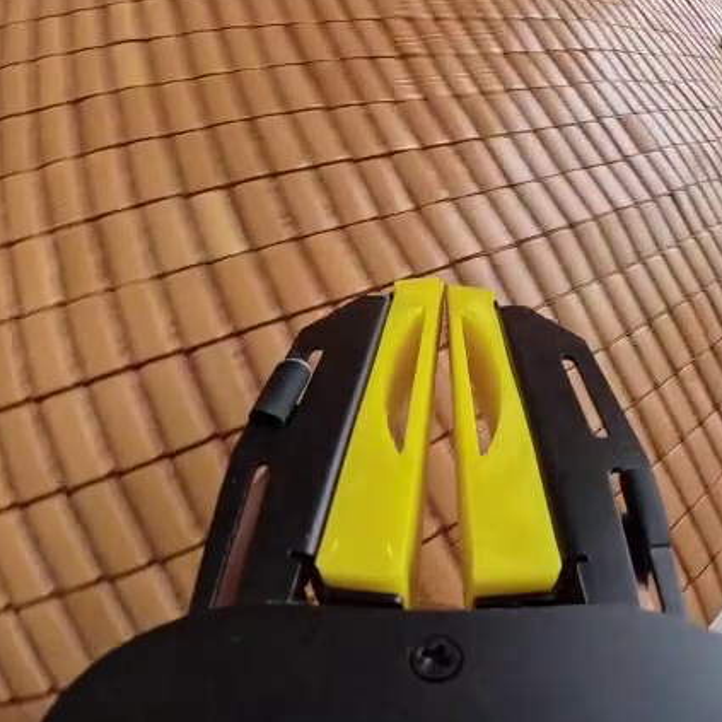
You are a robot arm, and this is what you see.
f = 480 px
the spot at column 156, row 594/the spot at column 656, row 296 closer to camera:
the spot at column 156, row 594
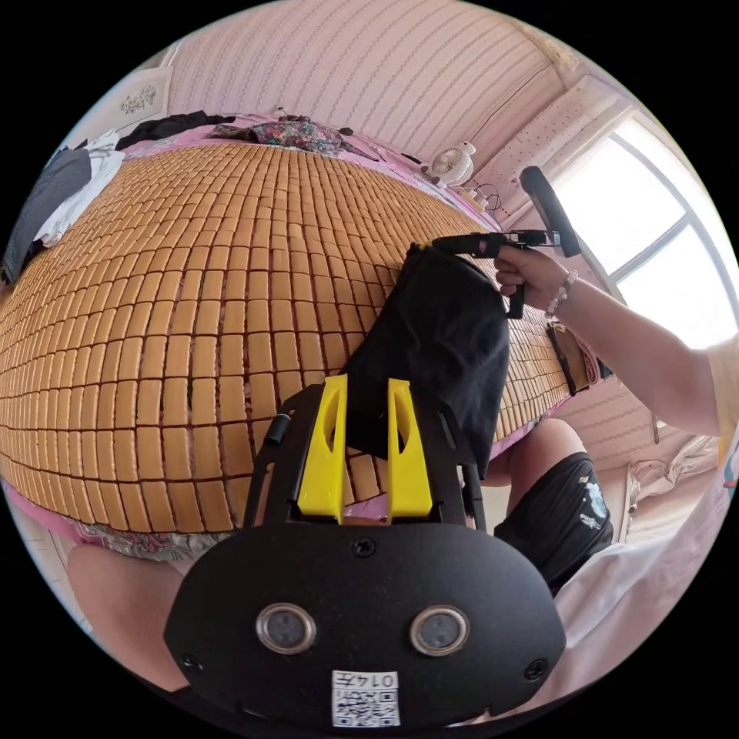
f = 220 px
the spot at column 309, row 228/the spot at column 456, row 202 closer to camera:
the spot at column 309, row 228
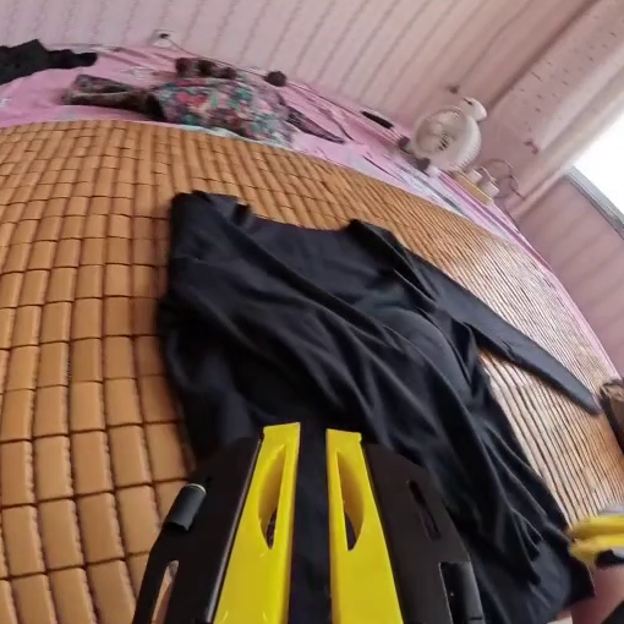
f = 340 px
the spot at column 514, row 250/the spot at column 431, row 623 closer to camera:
the spot at column 431, row 623
